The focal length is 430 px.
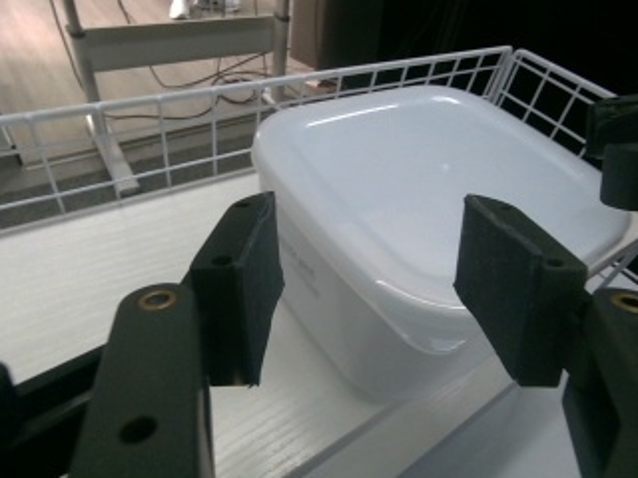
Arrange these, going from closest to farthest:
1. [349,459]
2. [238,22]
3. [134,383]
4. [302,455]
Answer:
1. [134,383]
2. [302,455]
3. [349,459]
4. [238,22]

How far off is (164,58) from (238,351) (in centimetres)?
172.3

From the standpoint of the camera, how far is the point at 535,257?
0.254 feet

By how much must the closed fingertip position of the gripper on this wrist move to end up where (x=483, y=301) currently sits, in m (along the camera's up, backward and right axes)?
(-0.012, 0.013, 0.022)

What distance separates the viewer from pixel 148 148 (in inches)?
69.13

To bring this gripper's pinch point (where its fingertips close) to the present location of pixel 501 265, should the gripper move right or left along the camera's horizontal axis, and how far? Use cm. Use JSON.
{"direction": "right", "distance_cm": 2.3}

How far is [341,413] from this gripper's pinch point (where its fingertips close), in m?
0.077

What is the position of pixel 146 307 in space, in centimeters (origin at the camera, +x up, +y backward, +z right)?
(-1.2, -7.7, -3.0)

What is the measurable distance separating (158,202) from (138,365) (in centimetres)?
18.2

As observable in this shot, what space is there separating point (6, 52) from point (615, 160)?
2.566 meters

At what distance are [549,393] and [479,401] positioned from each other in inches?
3.27

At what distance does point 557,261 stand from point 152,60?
1736 mm

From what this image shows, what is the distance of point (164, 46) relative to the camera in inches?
61.06

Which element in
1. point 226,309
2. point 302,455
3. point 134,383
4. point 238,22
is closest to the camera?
point 134,383

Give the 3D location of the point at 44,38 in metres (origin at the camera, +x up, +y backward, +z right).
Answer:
(0.988, -2.188, -1.347)

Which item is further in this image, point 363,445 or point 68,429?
point 363,445

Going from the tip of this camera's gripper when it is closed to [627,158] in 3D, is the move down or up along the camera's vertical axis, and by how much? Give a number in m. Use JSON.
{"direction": "up", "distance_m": 0.031}

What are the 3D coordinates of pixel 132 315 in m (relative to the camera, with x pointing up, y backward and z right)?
(-0.013, -0.075, -0.032)

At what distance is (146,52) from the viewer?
60.30 inches

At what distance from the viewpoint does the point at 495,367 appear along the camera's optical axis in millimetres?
394

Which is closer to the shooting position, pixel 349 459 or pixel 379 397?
pixel 379 397

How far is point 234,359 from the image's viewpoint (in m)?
0.086

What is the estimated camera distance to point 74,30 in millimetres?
1362

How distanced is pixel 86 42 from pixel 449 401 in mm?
1562

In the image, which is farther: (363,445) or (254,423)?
(363,445)

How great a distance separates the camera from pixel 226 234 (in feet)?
0.311

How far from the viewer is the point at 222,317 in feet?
0.274
